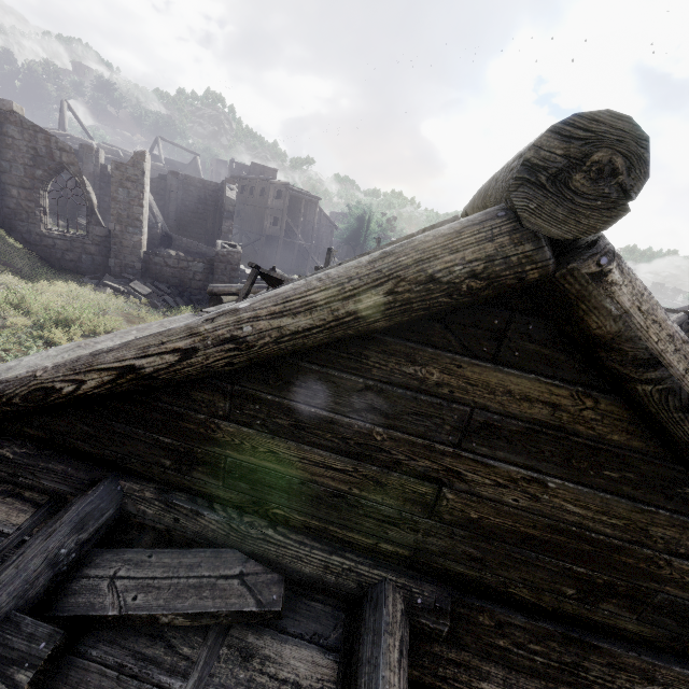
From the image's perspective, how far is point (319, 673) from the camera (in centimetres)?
209

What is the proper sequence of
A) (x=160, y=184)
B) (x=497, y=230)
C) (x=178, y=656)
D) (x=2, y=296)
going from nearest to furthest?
(x=497, y=230) < (x=178, y=656) < (x=2, y=296) < (x=160, y=184)

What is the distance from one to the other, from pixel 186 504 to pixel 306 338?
1.79m

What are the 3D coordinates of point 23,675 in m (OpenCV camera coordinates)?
(-1.62, 1.66, 1.73)

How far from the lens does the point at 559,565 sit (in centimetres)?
228

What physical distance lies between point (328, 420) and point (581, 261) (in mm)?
1592

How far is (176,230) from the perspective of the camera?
33531 mm

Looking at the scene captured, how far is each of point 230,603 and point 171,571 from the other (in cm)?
49

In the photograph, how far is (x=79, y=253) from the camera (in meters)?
16.5

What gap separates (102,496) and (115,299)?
15.1 m

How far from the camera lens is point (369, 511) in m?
2.43

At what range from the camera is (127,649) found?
6.60ft

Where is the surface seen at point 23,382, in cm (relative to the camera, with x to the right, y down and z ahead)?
(-236, 28, 253)

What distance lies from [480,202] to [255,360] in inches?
76.8

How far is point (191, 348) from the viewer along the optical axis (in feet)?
6.78

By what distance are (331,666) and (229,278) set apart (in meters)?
18.7

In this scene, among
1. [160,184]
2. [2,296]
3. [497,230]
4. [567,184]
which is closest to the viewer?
[567,184]

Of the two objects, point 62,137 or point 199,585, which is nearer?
point 199,585

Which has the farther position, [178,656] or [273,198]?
[273,198]

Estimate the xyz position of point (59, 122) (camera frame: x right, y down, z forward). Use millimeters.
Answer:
(-32778, -25591, 39656)

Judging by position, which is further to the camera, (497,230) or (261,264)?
(261,264)

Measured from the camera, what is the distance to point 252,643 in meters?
2.15

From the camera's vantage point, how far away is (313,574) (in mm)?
2475
